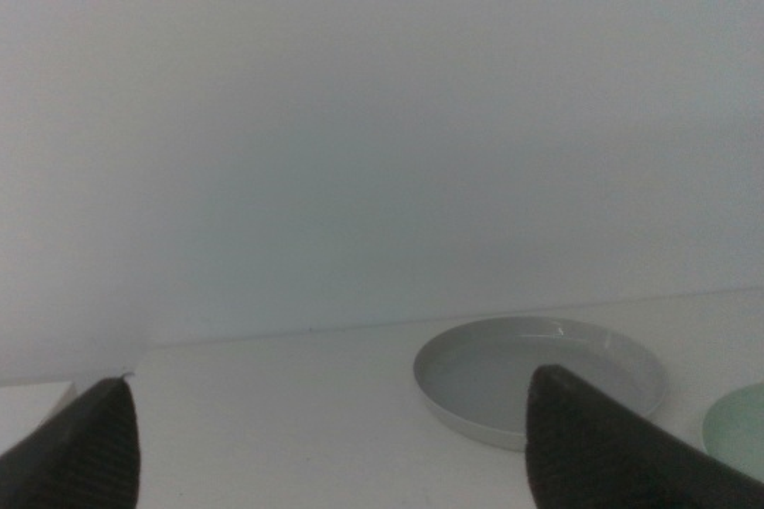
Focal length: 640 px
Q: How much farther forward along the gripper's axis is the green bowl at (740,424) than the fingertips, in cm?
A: 25.0 cm
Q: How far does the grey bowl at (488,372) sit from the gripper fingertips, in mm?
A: 444 mm
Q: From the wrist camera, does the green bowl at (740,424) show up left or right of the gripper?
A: right
